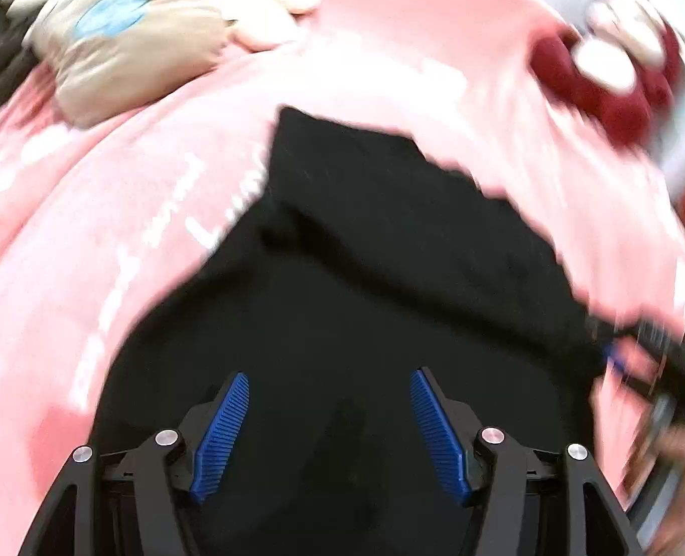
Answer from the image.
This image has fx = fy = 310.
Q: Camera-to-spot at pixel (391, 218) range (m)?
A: 0.232 metres
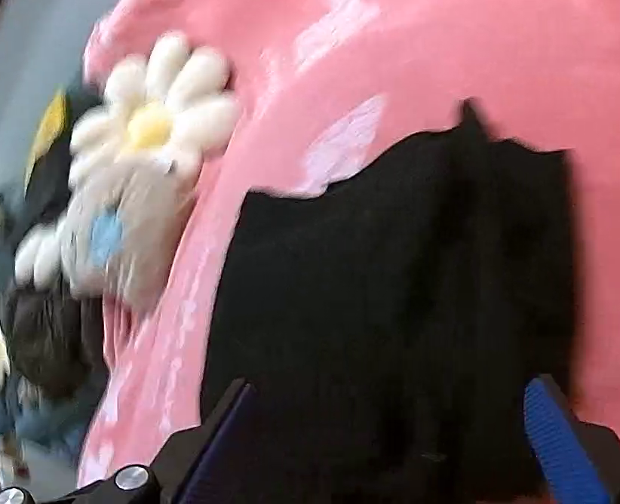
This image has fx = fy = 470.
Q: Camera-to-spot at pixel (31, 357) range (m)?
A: 1.134 metres
